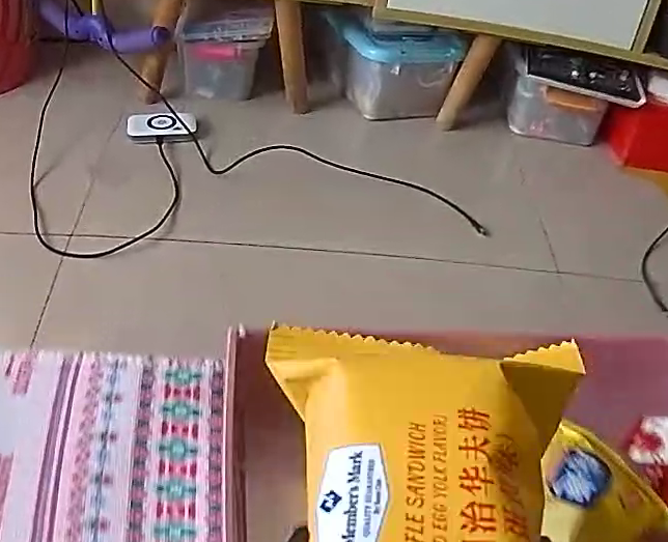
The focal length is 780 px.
<question>The surface at column 89, row 240 farther than the surface at column 34, row 419 by, in centimeters? Just the number.</question>
<answer>59.4</answer>
<question>The surface at column 409, row 53 farther than the surface at column 466, row 393 by, in centimeters? Just the number.</question>
<answer>96.2</answer>
<question>The surface at column 635, row 91 farther than the surface at column 359, row 251 by, in centimeters? Just the number.</question>
<answer>16.4</answer>
<question>Say the depth of the surface at column 637, row 236. (Unit: centimeters) Just the number.</question>
<answer>103.1</answer>
